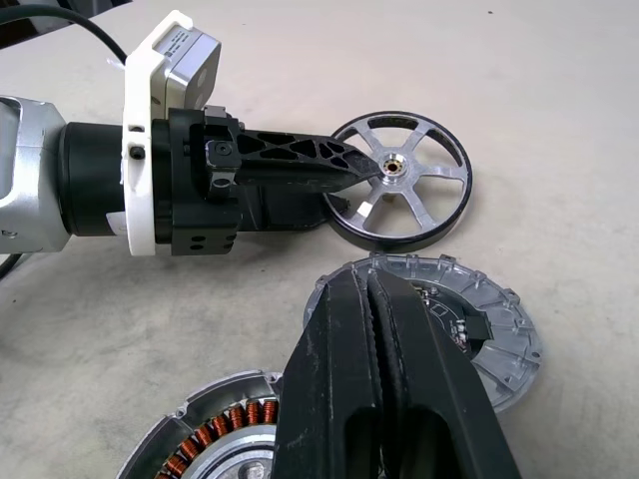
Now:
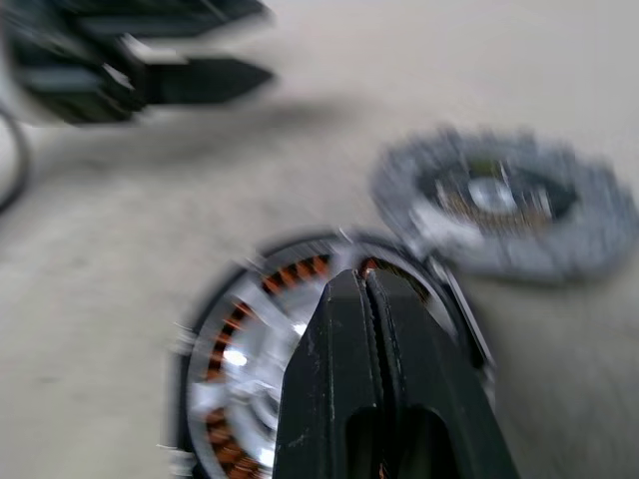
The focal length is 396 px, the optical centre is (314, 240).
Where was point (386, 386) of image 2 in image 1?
on the gripper
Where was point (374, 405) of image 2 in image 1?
on the gripper
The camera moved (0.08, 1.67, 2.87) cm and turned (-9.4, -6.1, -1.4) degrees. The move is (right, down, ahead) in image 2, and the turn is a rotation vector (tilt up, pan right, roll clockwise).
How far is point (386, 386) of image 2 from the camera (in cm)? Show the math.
In image 1: it moves with the camera, so can't triangulate
Depth ≈ 6.2 cm
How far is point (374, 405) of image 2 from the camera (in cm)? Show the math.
In image 1: it moves with the camera, so can't triangulate
Depth ≈ 5.7 cm
